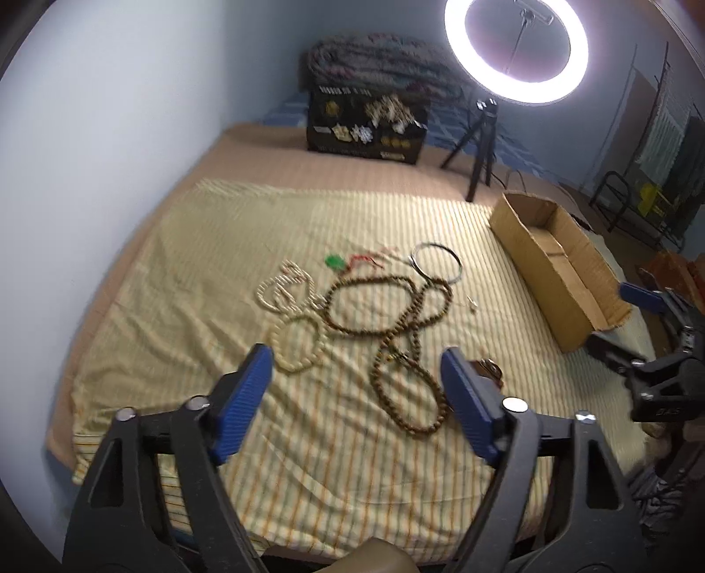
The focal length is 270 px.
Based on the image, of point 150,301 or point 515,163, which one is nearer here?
point 150,301

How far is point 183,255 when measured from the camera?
29.3 cm

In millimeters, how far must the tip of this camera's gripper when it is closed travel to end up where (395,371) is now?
129

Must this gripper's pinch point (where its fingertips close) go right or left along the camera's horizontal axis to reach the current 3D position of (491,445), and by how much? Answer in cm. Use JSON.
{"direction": "right", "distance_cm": 3.9}

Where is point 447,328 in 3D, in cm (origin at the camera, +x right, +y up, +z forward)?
(10.0, -5.4, 27.6)

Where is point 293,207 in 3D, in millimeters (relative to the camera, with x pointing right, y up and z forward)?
(-85, 102, 374)

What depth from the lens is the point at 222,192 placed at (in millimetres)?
382

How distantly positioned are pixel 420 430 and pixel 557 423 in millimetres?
169

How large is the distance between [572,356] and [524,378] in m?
0.100

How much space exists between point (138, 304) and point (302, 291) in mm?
202

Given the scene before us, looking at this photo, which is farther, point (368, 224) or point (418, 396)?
point (368, 224)

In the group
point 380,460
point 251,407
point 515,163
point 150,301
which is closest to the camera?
point 251,407

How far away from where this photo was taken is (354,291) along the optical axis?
0.968ft

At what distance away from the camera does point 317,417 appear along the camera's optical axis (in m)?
0.208

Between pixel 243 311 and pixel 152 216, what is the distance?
0.835 ft

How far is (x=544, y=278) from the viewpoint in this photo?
289 millimetres

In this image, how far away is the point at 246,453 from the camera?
17.6 centimetres

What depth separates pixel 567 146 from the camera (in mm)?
1368

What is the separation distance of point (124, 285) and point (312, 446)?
0.291m

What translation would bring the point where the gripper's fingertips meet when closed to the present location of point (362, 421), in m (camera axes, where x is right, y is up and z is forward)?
(0.008, -0.088, 0.079)

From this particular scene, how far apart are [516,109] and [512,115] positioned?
5.5 cm

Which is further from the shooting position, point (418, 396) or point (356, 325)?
point (356, 325)

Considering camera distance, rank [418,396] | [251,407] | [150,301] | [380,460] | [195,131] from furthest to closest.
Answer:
[195,131], [150,301], [418,396], [380,460], [251,407]

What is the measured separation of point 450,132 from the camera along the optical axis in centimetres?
79.4

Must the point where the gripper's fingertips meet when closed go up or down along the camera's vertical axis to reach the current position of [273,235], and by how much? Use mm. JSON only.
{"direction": "up", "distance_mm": 90}

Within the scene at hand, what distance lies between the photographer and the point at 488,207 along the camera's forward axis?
44.8 cm

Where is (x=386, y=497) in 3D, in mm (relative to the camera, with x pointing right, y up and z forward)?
(27, -177, 166)
